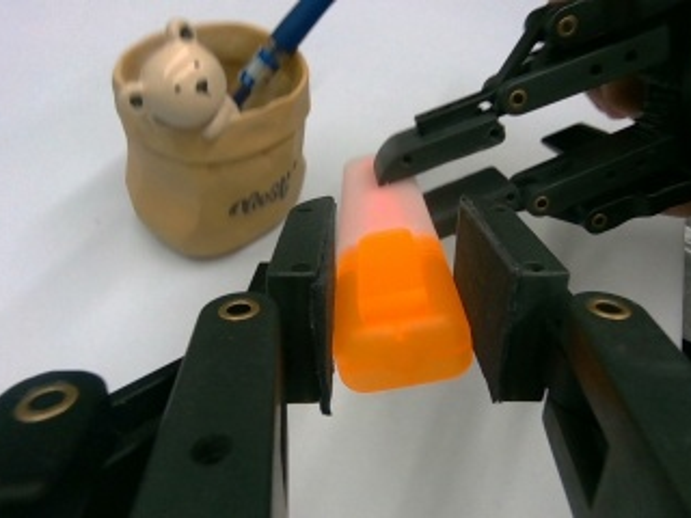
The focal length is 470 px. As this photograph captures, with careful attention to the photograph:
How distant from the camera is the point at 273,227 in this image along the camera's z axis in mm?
240

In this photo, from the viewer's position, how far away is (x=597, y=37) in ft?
0.427

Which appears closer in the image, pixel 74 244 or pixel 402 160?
pixel 402 160

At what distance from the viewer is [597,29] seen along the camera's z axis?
128mm

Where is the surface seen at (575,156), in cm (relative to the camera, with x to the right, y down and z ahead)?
(8.2, -3.7, 16.3)

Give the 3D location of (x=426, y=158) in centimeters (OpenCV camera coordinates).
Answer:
(2.6, -3.2, 14.7)

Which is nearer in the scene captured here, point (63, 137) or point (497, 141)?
point (497, 141)

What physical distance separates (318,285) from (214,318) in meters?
0.016

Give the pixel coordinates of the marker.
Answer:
(398, 292)

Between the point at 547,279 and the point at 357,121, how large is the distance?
0.261 metres

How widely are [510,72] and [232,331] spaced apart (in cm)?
12.0

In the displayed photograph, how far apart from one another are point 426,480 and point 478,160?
0.199m

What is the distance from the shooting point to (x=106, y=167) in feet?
0.847

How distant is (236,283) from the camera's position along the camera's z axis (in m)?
0.225

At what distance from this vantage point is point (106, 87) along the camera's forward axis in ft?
0.973

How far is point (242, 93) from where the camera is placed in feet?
0.691

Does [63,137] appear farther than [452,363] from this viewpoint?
Yes

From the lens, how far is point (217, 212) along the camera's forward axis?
0.673 feet
